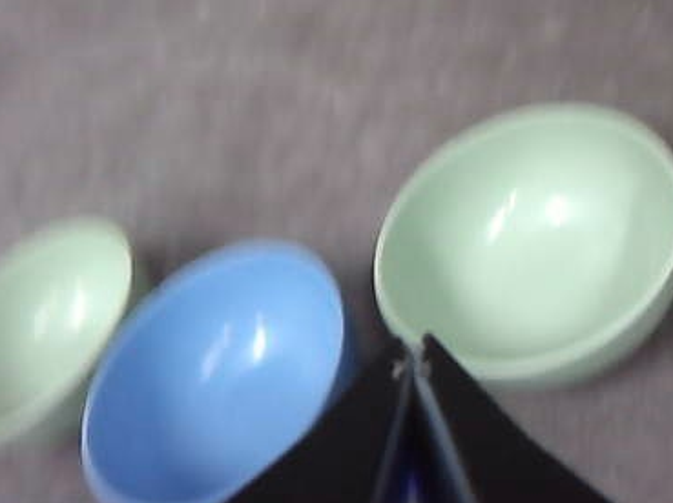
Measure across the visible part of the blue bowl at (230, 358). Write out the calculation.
Real size ≈ 13.8 cm
Edge pixels: (90, 483), (331, 276)
Size in the image = √((331 - 90)² + (483 - 276)²) = 318 px
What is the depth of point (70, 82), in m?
0.743
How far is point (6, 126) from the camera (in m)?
0.747
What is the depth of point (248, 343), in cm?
43.5
